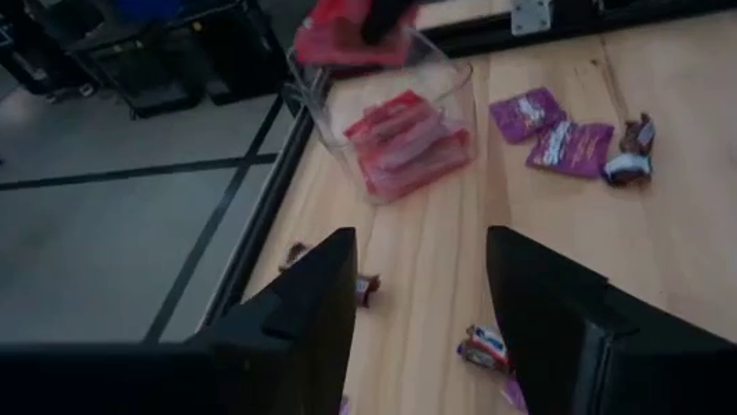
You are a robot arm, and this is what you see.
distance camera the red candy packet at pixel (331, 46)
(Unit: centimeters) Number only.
34.1

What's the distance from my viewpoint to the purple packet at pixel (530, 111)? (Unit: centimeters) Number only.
51.0

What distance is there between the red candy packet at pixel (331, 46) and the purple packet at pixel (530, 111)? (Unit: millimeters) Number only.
271

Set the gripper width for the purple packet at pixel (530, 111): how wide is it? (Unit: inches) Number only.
2.8

